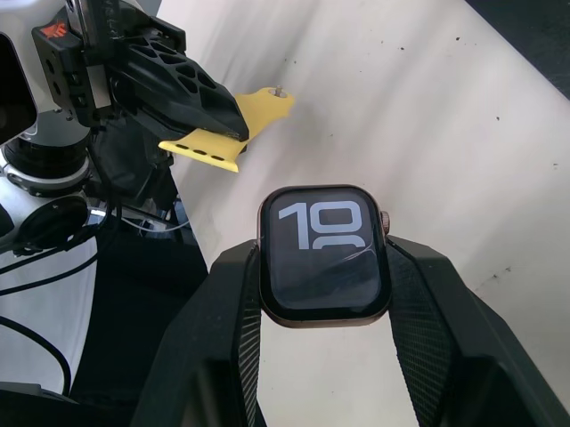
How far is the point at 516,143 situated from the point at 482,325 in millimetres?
89

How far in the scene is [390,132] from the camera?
0.167 m

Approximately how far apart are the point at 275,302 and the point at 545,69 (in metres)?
0.117

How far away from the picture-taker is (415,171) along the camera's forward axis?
0.152 meters

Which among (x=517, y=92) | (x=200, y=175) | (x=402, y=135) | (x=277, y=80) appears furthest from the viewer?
(x=200, y=175)

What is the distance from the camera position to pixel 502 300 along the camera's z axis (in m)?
0.115

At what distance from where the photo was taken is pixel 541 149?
116mm

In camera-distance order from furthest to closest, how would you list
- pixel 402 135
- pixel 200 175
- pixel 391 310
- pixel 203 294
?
pixel 200 175
pixel 402 135
pixel 391 310
pixel 203 294

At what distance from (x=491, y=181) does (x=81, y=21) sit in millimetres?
169

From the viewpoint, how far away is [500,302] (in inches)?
4.52

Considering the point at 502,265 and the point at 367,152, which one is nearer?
the point at 502,265

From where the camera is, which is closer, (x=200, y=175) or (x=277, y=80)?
(x=277, y=80)

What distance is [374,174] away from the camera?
0.169 meters

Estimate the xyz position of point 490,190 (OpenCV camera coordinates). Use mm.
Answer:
(74, -8, 125)

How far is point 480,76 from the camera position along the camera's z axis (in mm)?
138

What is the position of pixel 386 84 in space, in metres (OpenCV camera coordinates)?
(0.051, -0.064, 0.175)

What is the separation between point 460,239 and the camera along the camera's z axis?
130 mm

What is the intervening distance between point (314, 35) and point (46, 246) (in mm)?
297

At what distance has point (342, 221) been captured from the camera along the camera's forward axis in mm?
95

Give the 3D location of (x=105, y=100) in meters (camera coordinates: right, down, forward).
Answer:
(-0.080, -0.051, 0.157)

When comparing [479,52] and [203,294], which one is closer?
[203,294]

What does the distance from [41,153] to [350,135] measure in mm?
240

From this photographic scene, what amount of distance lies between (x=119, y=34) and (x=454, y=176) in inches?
5.91
